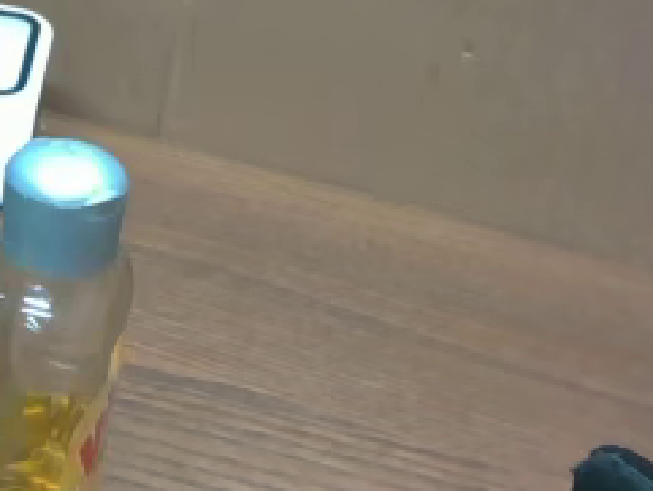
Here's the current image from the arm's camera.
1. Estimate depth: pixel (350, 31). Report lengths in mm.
597 millimetres
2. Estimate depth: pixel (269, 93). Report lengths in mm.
623 millimetres
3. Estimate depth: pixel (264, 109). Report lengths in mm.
629 millimetres
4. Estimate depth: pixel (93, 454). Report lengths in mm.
242 millimetres
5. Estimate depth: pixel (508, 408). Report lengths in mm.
459 millimetres
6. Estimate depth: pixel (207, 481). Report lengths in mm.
358 millimetres
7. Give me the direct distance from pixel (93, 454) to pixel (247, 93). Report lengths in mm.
418 millimetres
